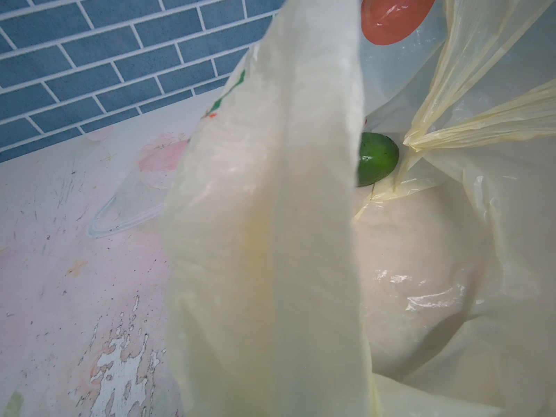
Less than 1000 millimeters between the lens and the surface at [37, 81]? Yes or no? yes
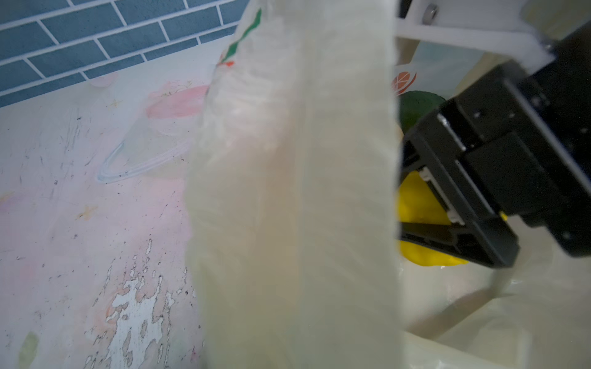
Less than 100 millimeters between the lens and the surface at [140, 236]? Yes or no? no
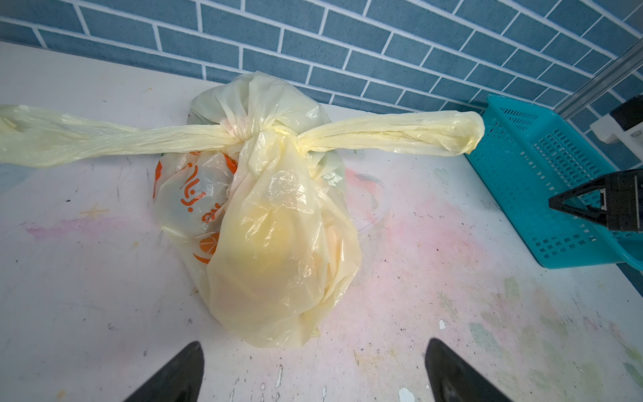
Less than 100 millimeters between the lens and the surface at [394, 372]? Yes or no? no
